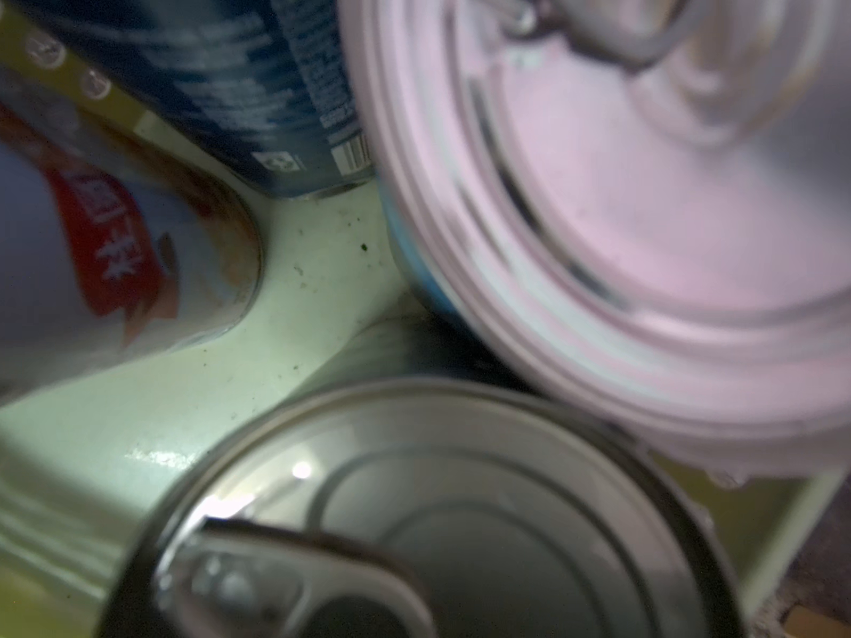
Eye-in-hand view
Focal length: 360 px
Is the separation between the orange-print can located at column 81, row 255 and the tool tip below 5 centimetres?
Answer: No
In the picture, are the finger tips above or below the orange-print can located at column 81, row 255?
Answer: In the picture, the finger tips are below the orange-print can located at column 81, row 255.
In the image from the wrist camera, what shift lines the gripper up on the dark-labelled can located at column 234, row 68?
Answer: 3.0 centimetres left and 9.6 centimetres up in the tool frame.
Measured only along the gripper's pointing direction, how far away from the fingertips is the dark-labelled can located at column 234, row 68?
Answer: Around 0.8 centimetres forward.
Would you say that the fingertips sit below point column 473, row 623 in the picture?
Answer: No.
